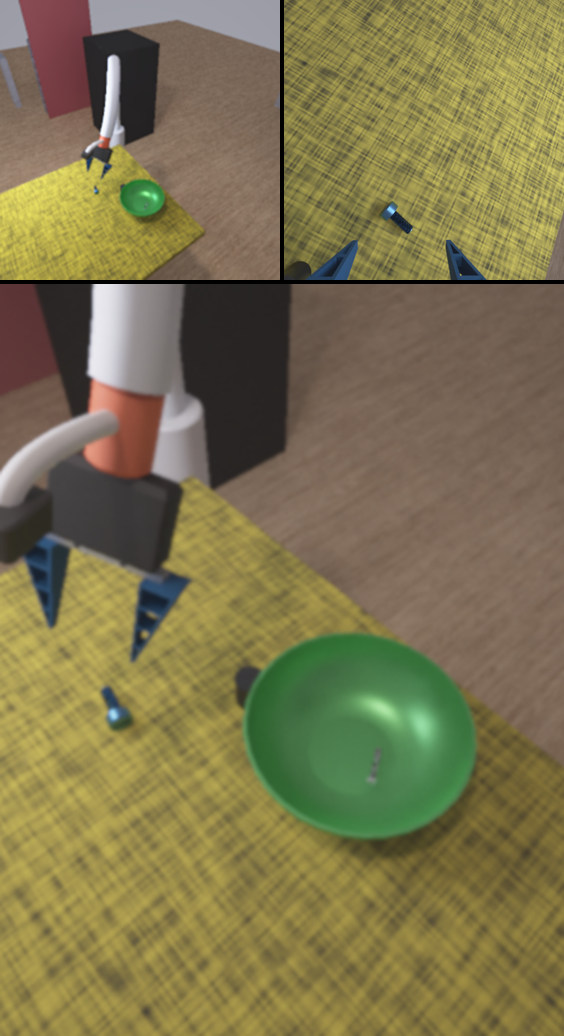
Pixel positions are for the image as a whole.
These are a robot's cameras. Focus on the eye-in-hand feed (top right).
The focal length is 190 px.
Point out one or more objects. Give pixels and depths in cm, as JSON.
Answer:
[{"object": "bolt", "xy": [395, 217], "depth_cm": 22.6}]

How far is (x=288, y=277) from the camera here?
0.582 feet

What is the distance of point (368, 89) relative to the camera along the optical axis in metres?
0.266

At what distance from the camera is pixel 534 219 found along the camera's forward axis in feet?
0.921

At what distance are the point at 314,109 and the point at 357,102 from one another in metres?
0.055

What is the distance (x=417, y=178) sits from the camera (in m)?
0.256

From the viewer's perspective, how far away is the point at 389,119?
0.866ft

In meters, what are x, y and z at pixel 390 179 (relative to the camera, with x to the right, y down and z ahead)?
(-0.045, 0.052, 0.248)

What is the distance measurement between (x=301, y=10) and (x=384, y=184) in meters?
0.276

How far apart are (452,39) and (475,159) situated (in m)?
0.201

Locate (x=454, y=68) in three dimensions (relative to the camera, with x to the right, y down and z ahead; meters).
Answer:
(0.049, -0.115, 0.304)

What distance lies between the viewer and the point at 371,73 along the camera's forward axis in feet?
0.893

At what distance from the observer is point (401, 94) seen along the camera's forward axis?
0.276m

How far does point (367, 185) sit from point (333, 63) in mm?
176

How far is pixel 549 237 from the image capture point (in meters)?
0.280
